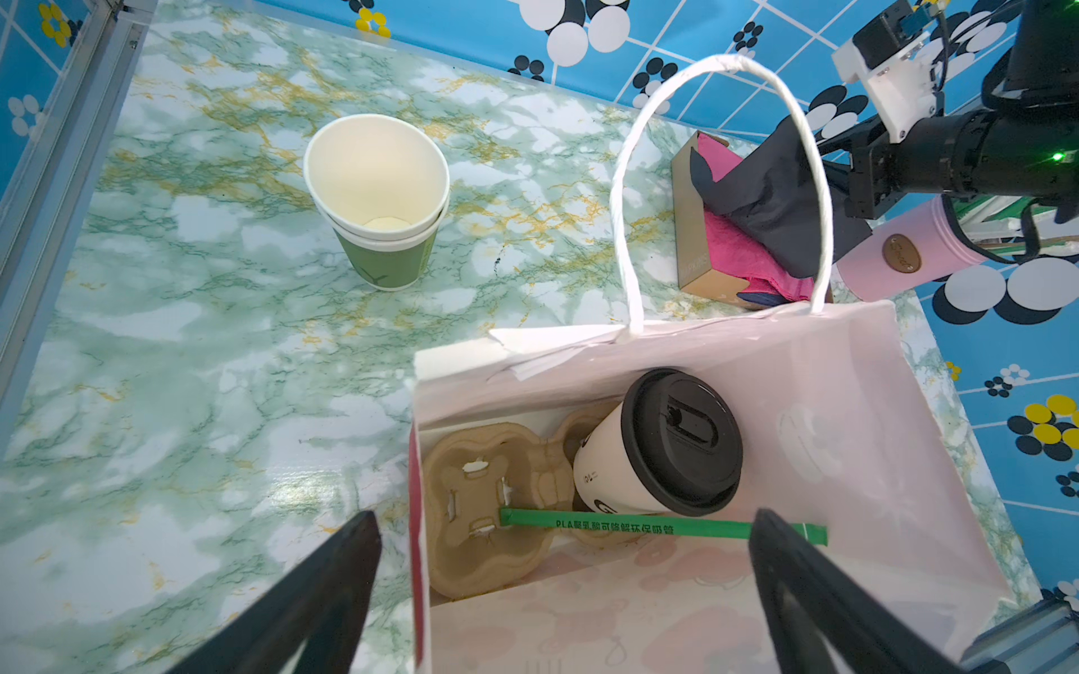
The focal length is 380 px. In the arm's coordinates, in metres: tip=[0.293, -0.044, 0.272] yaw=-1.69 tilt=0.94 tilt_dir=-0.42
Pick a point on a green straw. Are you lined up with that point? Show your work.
Green straw: pixel (515, 515)
Where the gripper would land if it went straight down: (445, 505)
Offset right in the picture ~ 0.056 m
Offset up in the picture ~ -0.007 m
Picture right, in the arm's axes = (cos(yaw), sin(yaw)) = (cos(-1.69), sin(-1.69)) = (-0.119, -0.993)
Picture up, in the arm's axes = (-sin(yaw), cos(yaw)) = (0.993, -0.119)
Move = offset right * picture right + offset up * picture up = 0.056 * (-0.119, -0.993) + (-0.007) * (0.993, -0.119) = (-0.014, -0.055) m
Goal = tip + move = (0.293, -0.044) + (-0.014, -0.055) = (0.279, -0.099) m
Distance to move = sqrt((-0.014)**2 + (-0.055)**2) = 0.057 m
Lined up (within 0.02 m)? 0.057 >= 0.02, so no
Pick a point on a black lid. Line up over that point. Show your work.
Black lid: pixel (680, 427)
Where the gripper would land if it went straight down: (445, 505)
Offset right in the picture ~ 0.121 m
Offset up in the picture ~ 0.044 m
Picture right, in the arm's axes = (cos(yaw), sin(yaw)) = (cos(-1.69), sin(-1.69)) = (-0.119, -0.993)
Picture up, in the arm's axes = (-sin(yaw), cos(yaw)) = (0.993, -0.119)
Move = offset right * picture right + offset up * picture up = 0.121 * (-0.119, -0.993) + 0.044 * (0.993, -0.119) = (0.029, -0.125) m
Goal = tip + move = (0.293, -0.044) + (0.029, -0.125) = (0.322, -0.169) m
Distance to move = sqrt(0.029**2 + (-0.125)**2) = 0.128 m
Lined up before moving (within 0.02 m)? 0.128 >= 0.02, so no
